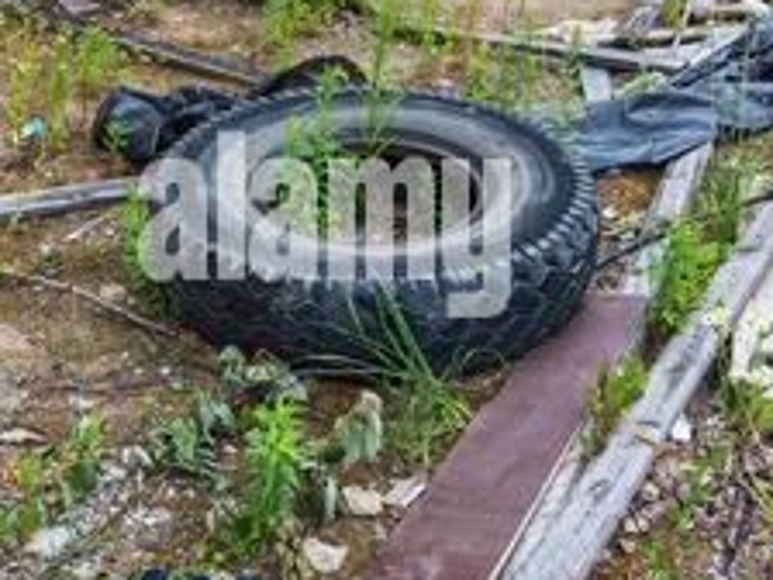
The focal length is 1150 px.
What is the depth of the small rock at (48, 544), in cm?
283.0
